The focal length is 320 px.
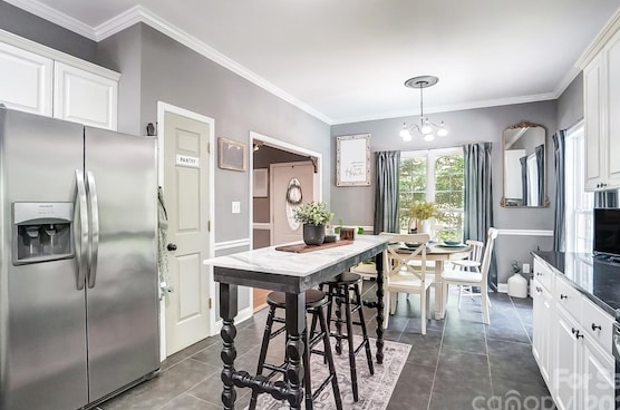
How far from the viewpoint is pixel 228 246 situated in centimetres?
349

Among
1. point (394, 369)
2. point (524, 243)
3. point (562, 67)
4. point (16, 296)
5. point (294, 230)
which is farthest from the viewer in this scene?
point (294, 230)

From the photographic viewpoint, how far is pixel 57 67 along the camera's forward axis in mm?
2307

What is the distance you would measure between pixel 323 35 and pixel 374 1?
0.61 meters

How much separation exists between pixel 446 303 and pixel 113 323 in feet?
11.5

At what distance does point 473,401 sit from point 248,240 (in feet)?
8.60

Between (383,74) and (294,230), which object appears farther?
(294,230)

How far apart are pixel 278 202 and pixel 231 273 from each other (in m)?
4.92

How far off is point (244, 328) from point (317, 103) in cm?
334

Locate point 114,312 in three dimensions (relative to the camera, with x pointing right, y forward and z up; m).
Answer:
(-1.30, 2.17, -0.71)

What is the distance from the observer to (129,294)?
226 cm

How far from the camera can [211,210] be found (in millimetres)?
3260

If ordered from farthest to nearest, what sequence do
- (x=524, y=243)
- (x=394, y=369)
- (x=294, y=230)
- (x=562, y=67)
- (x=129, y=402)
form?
(x=294, y=230) → (x=524, y=243) → (x=562, y=67) → (x=394, y=369) → (x=129, y=402)

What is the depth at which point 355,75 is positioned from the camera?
384 centimetres

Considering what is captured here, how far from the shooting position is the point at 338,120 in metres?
5.90

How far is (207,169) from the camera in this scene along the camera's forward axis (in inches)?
126

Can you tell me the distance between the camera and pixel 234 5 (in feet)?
8.07

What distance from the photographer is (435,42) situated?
9.99ft

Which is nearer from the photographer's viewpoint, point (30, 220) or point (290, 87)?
point (30, 220)

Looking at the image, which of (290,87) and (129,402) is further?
(290,87)

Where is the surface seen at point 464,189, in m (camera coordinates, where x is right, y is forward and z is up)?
(2.37, 4.93, 0.24)

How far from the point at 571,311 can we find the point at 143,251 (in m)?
2.65

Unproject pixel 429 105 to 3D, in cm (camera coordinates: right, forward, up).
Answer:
(190, 507, 159)
